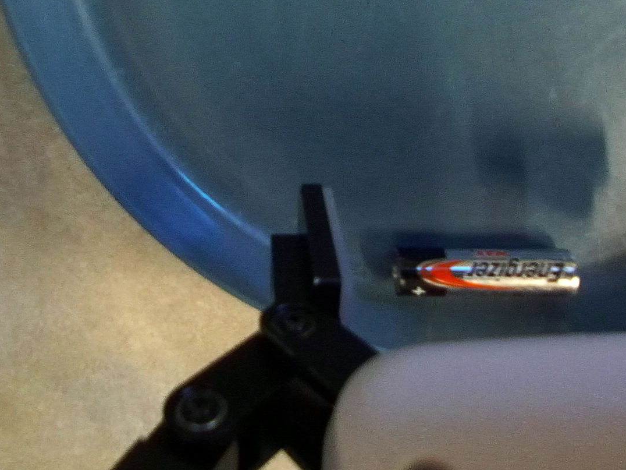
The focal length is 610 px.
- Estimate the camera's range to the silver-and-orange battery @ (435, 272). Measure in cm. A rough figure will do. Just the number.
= 17
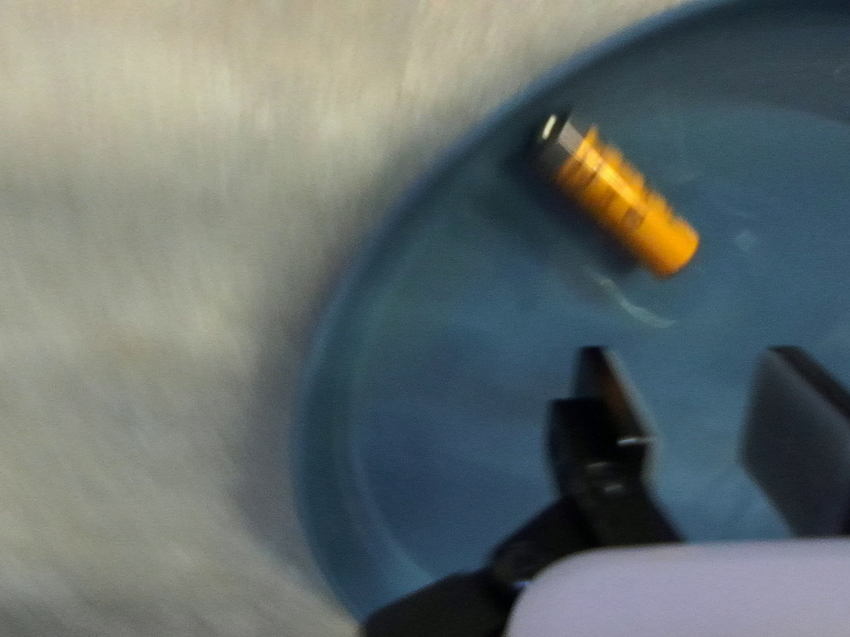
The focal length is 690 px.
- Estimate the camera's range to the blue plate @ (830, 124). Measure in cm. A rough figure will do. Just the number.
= 16
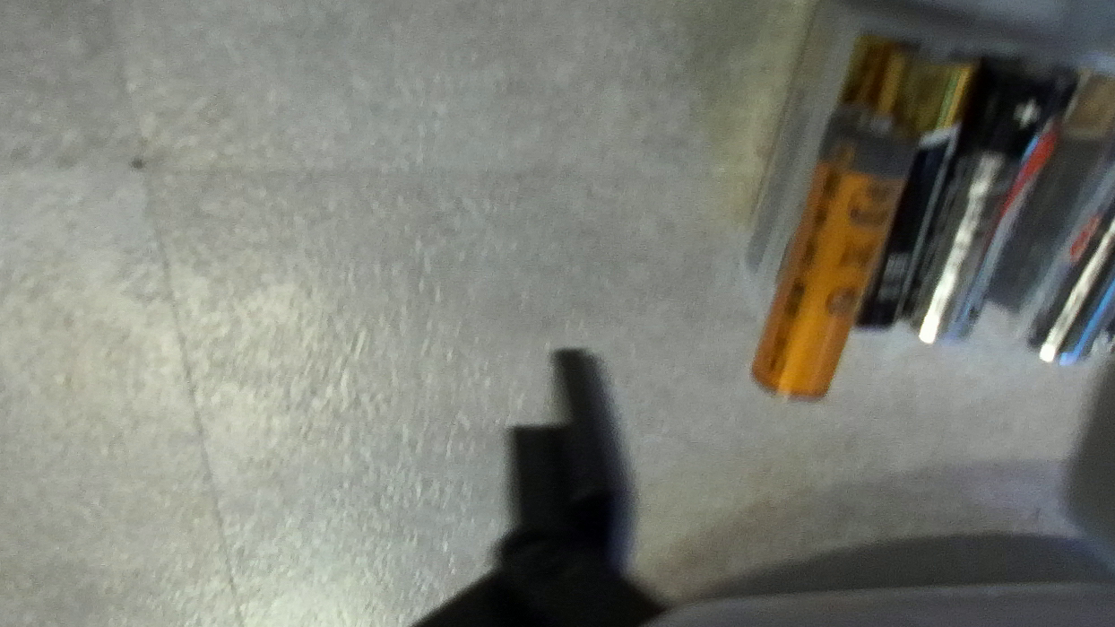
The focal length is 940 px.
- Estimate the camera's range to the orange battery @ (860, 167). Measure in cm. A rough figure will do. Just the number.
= 15
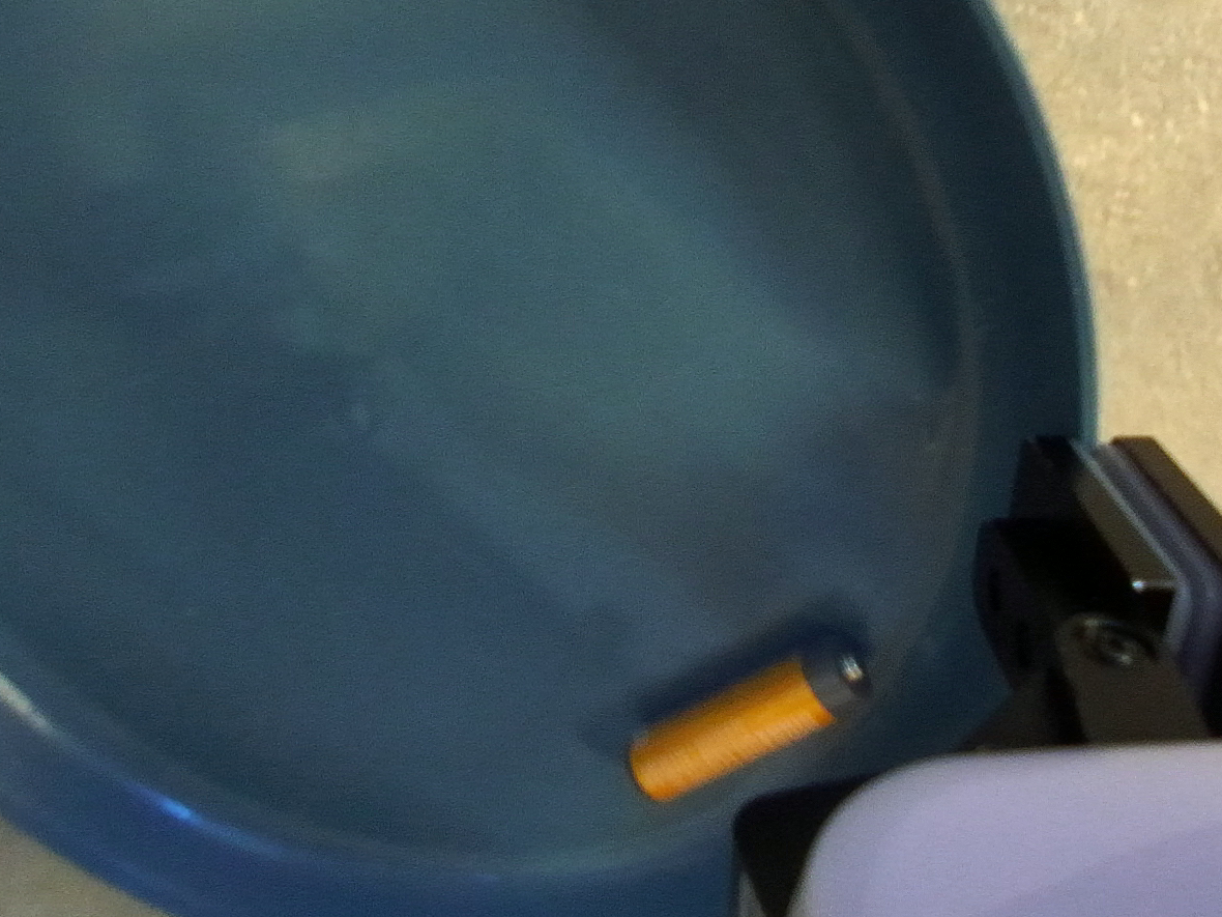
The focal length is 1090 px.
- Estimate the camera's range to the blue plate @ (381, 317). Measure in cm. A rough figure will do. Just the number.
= 21
